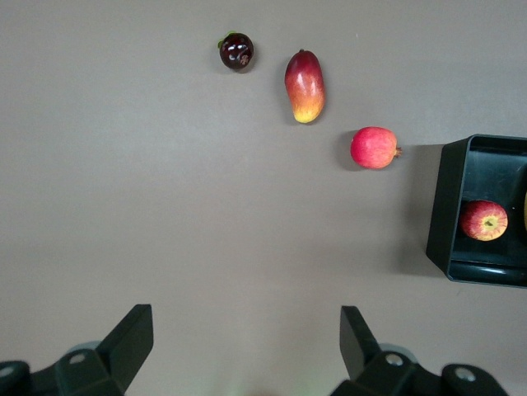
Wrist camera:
Query: the dark fruit at pixel (236, 49) how wide
Result: 6.1 centimeters
